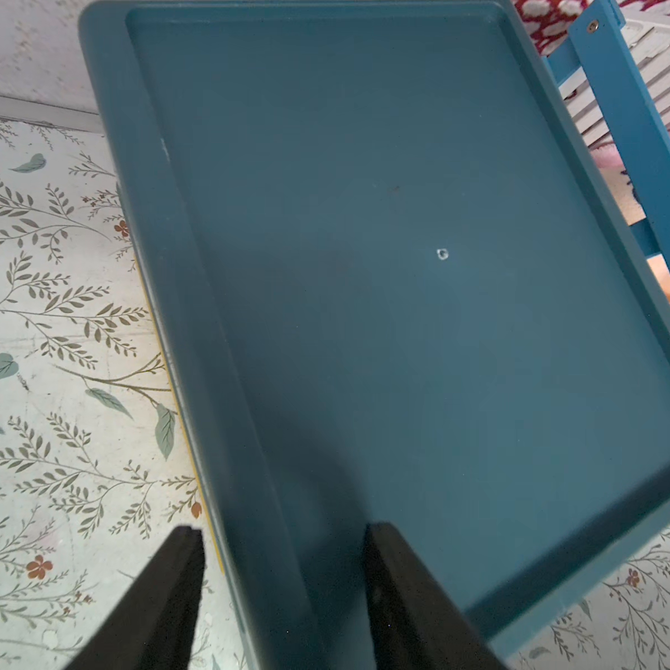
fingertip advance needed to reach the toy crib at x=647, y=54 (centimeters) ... 23.8
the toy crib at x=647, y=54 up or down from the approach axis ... up
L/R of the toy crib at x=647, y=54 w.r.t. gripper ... right
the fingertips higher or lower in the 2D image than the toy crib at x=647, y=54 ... lower
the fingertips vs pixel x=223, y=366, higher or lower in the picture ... lower
